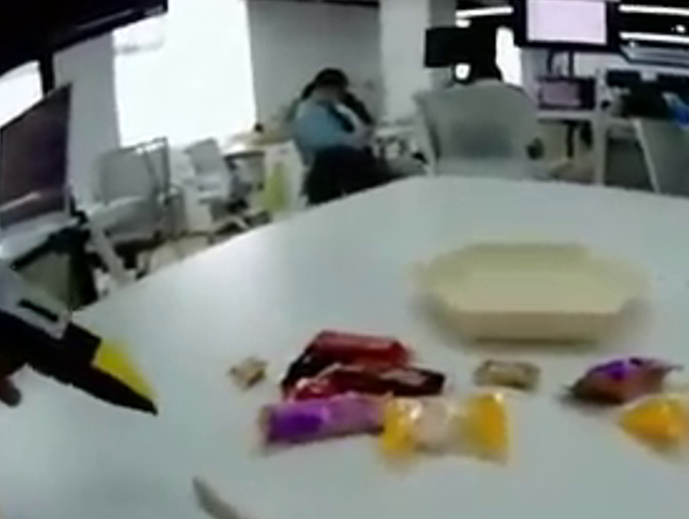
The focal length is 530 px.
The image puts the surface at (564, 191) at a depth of 1.02 m.
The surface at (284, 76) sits 5.95 m from the camera.
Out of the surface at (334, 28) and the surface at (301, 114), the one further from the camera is the surface at (334, 28).
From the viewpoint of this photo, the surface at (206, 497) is 0.27 m away.
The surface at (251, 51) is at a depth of 5.63 m.
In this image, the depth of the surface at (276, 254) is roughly 0.77 m.
